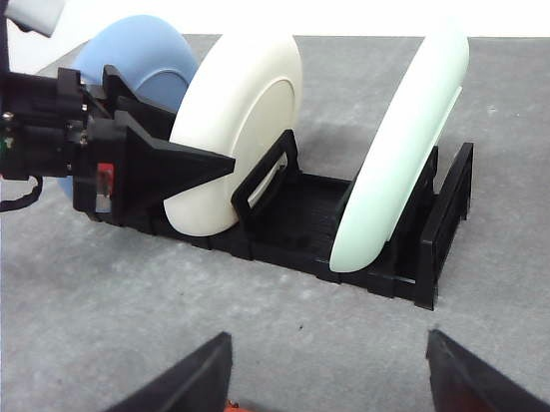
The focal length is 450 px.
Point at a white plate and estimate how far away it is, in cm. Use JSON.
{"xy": [243, 97], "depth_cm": 32.4}
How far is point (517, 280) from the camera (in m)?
0.363
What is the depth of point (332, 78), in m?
0.645
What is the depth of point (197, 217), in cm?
36.0
